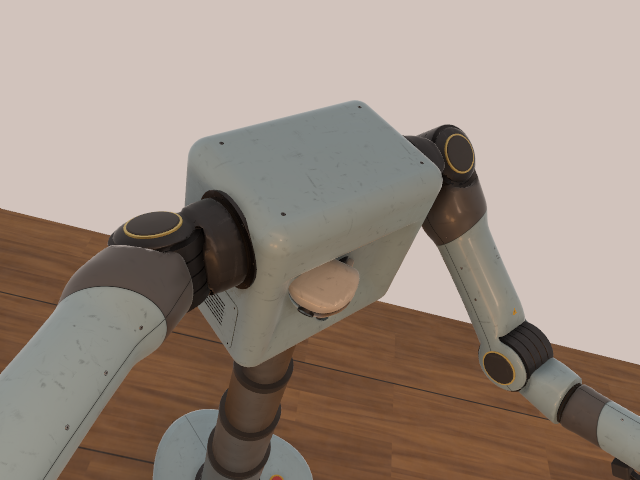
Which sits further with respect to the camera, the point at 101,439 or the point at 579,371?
the point at 579,371

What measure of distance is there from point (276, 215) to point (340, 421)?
1.677 metres

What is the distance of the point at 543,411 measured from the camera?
0.830m

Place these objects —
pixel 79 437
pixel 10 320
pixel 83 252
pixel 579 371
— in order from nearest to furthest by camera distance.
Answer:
1. pixel 79 437
2. pixel 10 320
3. pixel 83 252
4. pixel 579 371

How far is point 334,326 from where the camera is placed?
2409 millimetres

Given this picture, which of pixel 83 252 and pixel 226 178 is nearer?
pixel 226 178

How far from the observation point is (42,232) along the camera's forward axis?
2.395m

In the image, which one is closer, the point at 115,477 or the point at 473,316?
the point at 473,316

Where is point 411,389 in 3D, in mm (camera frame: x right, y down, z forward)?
(387, 632, 2280)

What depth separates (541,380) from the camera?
2.703 ft

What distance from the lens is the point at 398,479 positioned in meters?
2.006

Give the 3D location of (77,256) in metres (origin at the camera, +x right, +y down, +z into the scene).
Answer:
(-1.057, 0.072, 2.351)

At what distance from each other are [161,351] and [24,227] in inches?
34.69

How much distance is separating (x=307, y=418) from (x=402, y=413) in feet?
1.308

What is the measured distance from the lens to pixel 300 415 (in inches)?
82.24

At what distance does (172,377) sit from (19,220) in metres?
1.046

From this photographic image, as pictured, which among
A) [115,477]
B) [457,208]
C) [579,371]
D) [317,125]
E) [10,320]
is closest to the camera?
[317,125]

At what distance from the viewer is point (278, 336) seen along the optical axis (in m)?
0.789

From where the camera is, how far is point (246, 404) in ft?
3.634

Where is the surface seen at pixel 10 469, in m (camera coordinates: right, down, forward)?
(-0.214, 0.159, 0.373)

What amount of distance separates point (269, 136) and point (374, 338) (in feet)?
6.007

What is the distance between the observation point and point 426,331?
8.228ft

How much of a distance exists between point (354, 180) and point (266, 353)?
289 millimetres
